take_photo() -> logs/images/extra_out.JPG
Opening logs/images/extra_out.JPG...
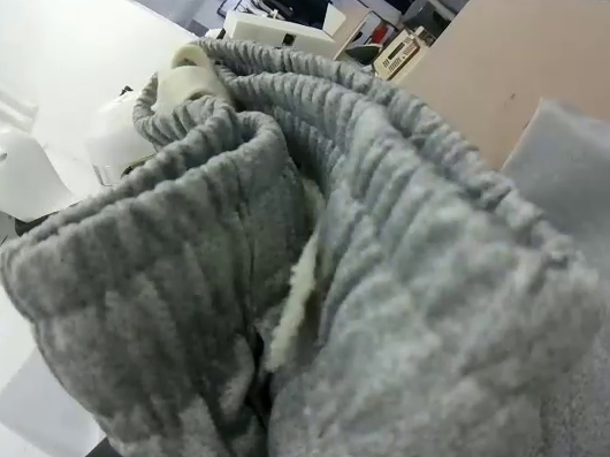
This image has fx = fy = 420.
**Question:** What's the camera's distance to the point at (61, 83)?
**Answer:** About 11.7 feet

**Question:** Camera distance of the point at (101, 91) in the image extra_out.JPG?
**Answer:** About 12.2 feet

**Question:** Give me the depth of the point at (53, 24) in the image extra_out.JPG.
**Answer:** About 10.7 feet

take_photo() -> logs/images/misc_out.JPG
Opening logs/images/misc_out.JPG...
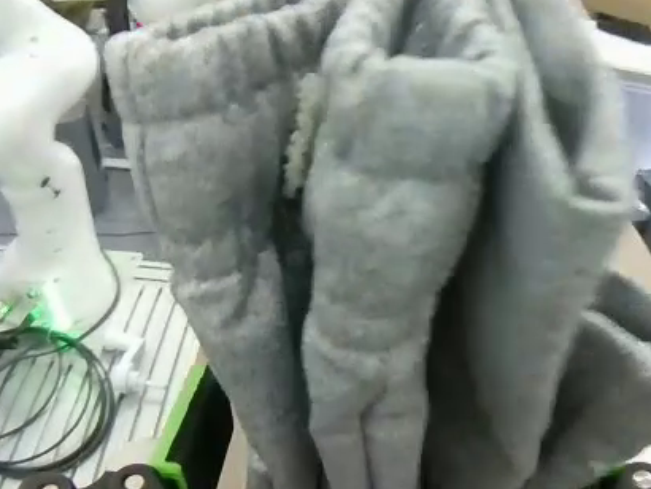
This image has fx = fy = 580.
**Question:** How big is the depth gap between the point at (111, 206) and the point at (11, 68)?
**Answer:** About 6.2 feet

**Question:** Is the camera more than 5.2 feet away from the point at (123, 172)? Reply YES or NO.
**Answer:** YES

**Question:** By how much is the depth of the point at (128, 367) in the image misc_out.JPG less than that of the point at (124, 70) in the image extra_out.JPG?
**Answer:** 9.7 feet

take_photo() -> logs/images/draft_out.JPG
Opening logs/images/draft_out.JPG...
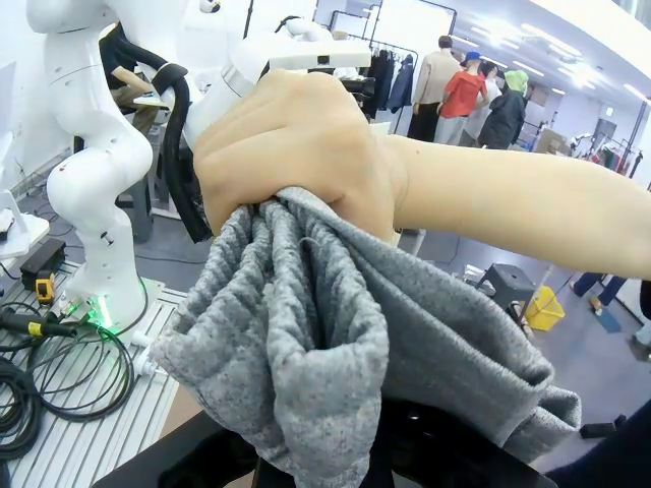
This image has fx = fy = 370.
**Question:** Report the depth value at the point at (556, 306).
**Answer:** About 7.4 feet

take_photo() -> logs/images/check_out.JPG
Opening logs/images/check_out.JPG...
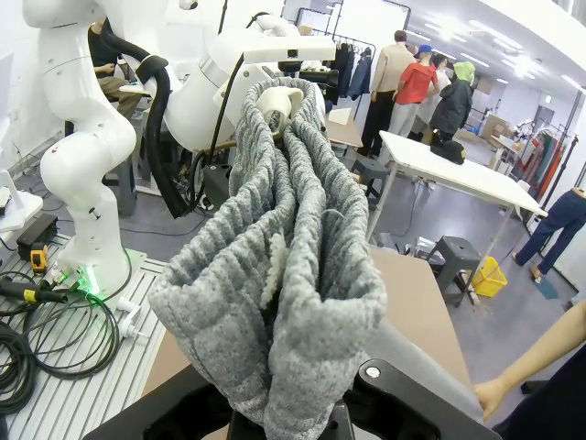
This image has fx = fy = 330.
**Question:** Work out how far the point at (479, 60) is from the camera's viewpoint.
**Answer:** About 14.9 feet

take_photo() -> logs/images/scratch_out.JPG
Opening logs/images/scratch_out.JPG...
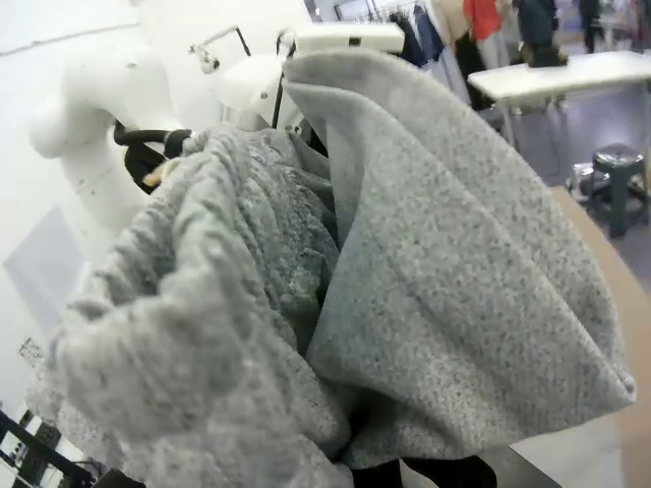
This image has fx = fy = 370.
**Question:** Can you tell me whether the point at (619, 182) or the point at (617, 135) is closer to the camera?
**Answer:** The point at (619, 182)

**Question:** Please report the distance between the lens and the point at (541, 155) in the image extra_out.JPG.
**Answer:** About 1.1 feet

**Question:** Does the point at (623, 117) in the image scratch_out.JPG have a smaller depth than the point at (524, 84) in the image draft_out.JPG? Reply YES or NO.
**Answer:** YES

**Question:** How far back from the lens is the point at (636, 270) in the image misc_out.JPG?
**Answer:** About 2.4 feet

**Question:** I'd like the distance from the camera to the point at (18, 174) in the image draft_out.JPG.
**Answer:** About 6.8 feet

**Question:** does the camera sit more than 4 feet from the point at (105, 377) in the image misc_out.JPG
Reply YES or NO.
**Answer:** NO

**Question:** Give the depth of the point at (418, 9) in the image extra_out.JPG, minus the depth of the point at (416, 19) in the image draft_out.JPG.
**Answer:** -3.8 feet

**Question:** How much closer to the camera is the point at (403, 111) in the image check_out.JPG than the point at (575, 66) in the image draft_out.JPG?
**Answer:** 2.1 feet

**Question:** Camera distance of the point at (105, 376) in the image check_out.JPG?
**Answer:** About 1.8 feet

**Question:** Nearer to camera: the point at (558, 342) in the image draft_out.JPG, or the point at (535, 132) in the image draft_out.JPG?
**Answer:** The point at (558, 342) in the image draft_out.JPG

